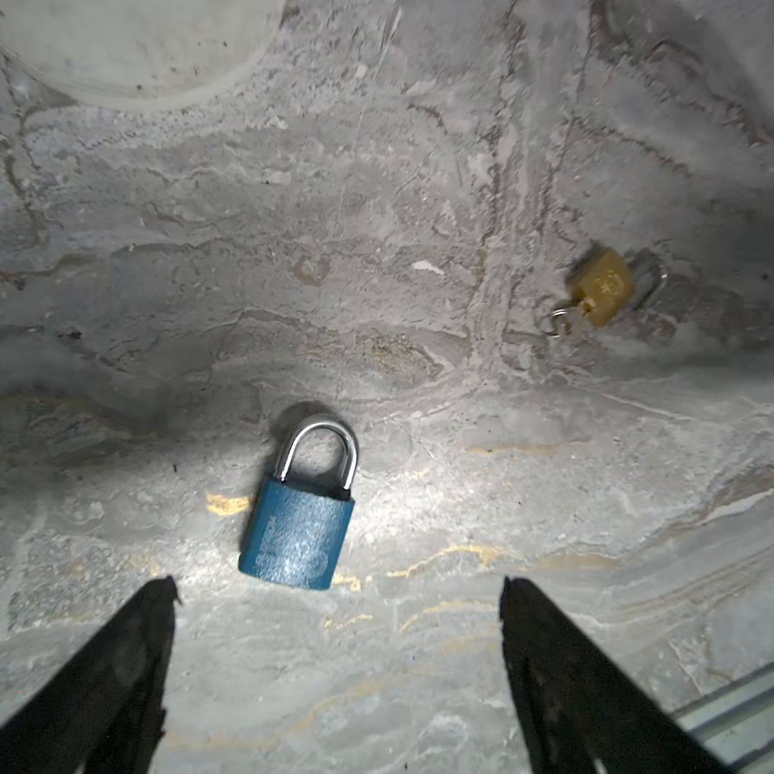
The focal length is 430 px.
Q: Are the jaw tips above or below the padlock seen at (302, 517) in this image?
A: Below.
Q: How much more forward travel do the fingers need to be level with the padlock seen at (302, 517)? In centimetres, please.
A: 6.1 cm.
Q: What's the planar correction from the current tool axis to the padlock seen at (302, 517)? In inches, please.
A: Left by 0.5 in, down by 1.4 in.
